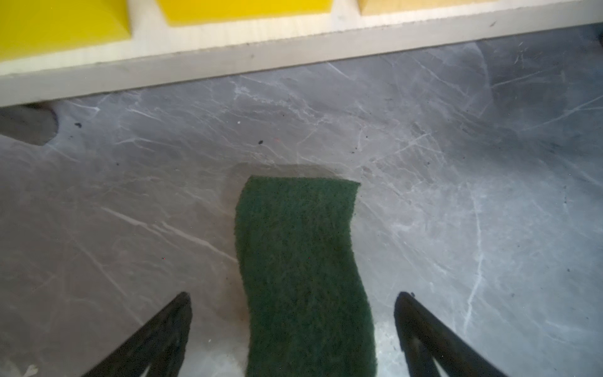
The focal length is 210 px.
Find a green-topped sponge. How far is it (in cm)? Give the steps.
Position in the image: (312, 338)
Endpoints: (243, 282), (357, 272)
Span in pixels = sqrt((357 - 243)^2 + (282 - 272)^2) = 114 px
True span: about 6.2 cm
Distance = focal length * true span / span in pixels = 210 * 6.2 / 114 = 11.4 cm
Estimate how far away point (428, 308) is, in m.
0.138
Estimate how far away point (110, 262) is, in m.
0.133
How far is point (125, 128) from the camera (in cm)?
14.9
